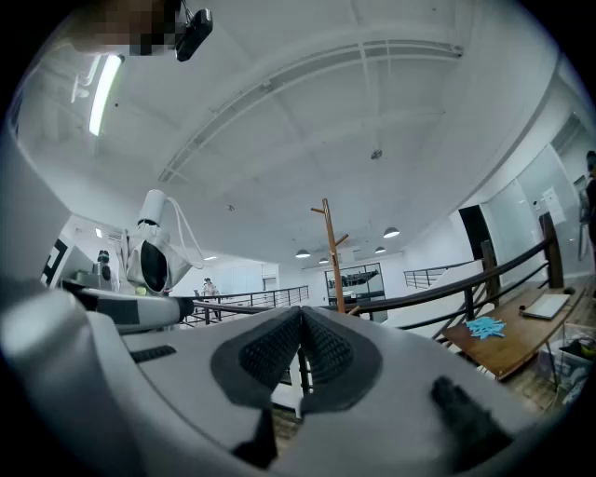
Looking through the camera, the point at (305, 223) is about 5.035 metres away.
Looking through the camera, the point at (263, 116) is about 1.866 metres away.
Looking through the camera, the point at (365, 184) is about 3.472 metres away.
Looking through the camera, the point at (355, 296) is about 7.250 metres away.
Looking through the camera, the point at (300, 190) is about 3.677 metres away.
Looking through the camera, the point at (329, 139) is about 2.368 metres away.
